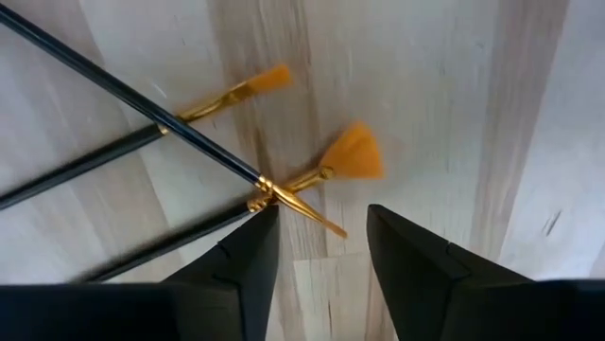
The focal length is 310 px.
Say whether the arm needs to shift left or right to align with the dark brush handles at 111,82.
left
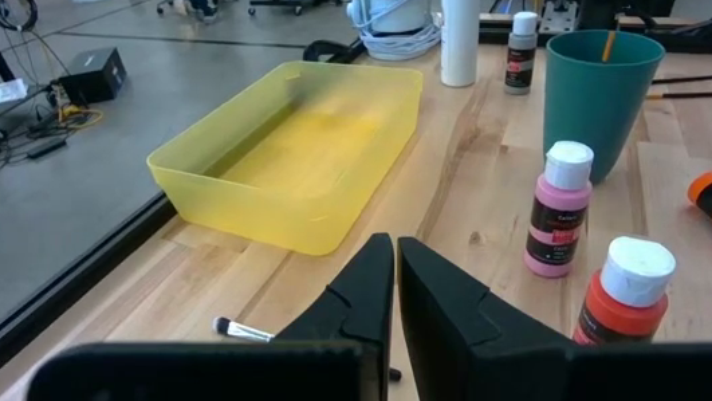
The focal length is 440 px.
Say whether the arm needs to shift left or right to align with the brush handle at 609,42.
right
